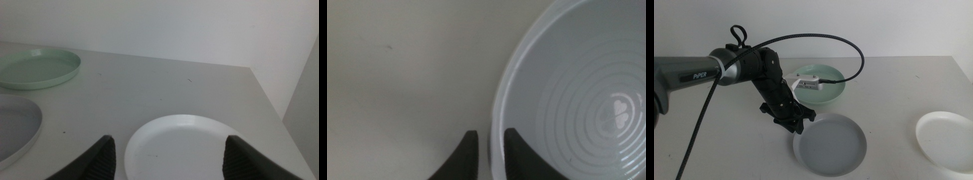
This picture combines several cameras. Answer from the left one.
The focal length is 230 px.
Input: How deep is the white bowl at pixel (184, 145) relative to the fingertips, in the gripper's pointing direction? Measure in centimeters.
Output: 20.2
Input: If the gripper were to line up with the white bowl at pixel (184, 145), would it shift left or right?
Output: right
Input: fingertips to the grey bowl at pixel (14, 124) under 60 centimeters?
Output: Yes
